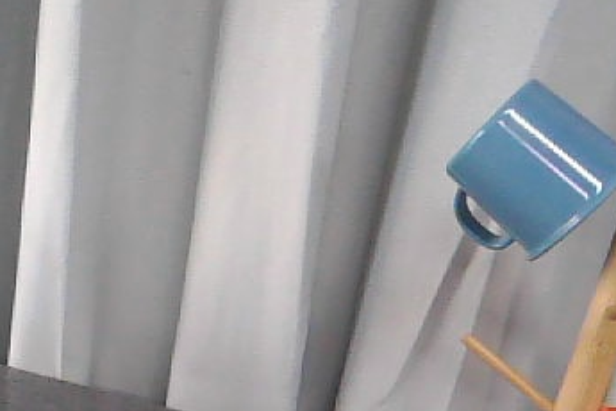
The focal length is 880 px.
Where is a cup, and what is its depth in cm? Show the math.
Pixel: (536, 167)
Edge pixels: (483, 125), (579, 221)
Apparent span = sqrt((579 - 483)^2 + (221 - 125)^2) = 136 px
Actual span: about 6.6 cm
Distance from the camera = focal length * actual span / apparent span = 880 * 6.6 / 136 = 42.7 cm
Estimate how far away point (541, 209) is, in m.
0.430
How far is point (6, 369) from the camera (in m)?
0.715
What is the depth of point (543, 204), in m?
0.429
